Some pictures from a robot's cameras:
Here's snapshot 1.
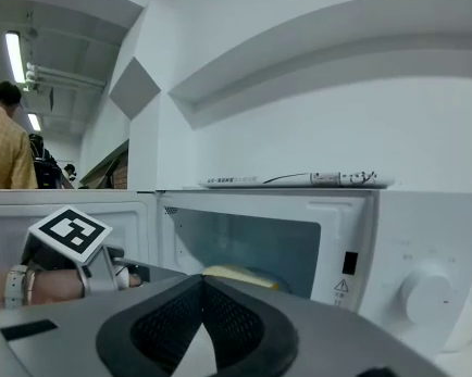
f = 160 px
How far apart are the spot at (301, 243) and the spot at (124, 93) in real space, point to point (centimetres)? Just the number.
107
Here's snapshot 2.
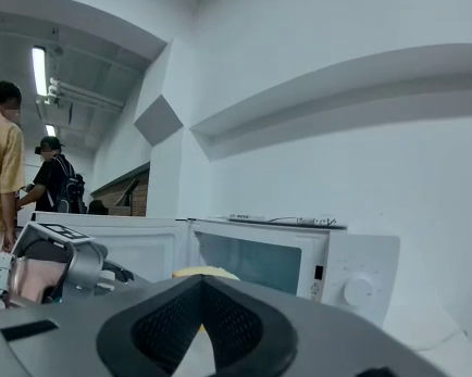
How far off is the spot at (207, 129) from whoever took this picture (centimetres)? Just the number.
87
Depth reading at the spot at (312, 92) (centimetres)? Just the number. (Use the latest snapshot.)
57
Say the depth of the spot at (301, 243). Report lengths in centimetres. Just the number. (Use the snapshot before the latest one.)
41
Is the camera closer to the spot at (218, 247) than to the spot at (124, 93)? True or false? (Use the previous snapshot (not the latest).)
true
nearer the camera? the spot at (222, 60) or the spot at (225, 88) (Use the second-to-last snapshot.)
spot at (222, 60)
